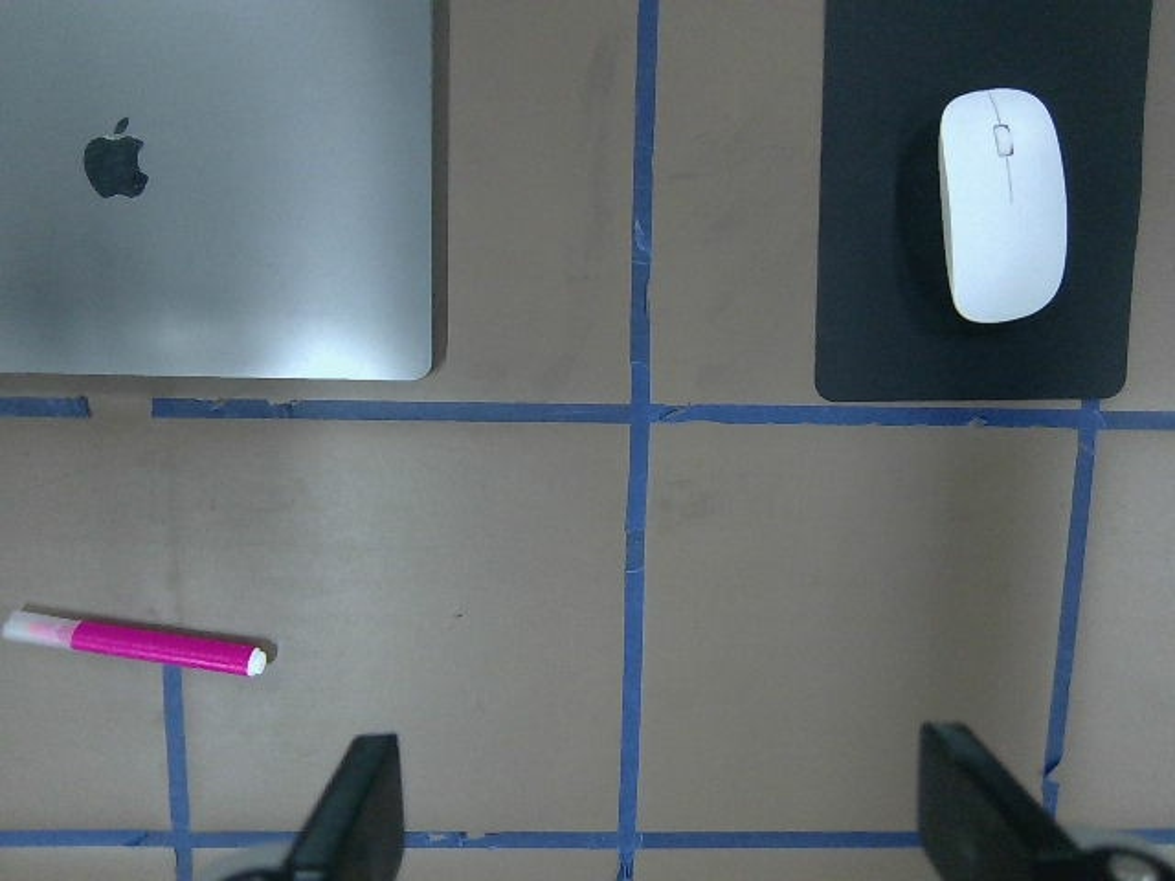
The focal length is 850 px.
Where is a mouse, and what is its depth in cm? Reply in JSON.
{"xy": [1001, 169], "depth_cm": 40.6}
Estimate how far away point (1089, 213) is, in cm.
43.3
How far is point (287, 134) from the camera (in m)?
0.408
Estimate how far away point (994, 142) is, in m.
0.407
